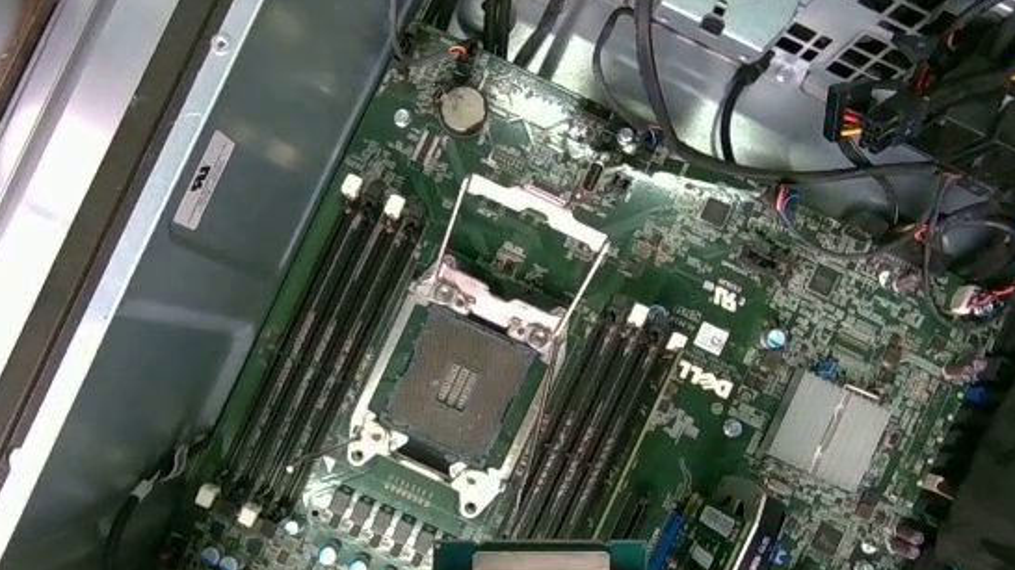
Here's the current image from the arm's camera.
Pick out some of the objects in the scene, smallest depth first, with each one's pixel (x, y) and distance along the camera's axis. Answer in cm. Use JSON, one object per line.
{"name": "black ram slot", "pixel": [380, 296], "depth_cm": 32.6}
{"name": "black ram slot", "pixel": [605, 351], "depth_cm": 32.8}
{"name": "black ram slot", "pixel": [344, 310], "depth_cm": 32.9}
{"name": "black ram slot", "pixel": [346, 249], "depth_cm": 32.9}
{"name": "black ram slot", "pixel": [599, 472], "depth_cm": 32.9}
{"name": "black ram slot", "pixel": [566, 492], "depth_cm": 33.0}
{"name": "black ram slot", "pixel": [272, 387], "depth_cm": 33.0}
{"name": "black cable", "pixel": [744, 77], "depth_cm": 34.1}

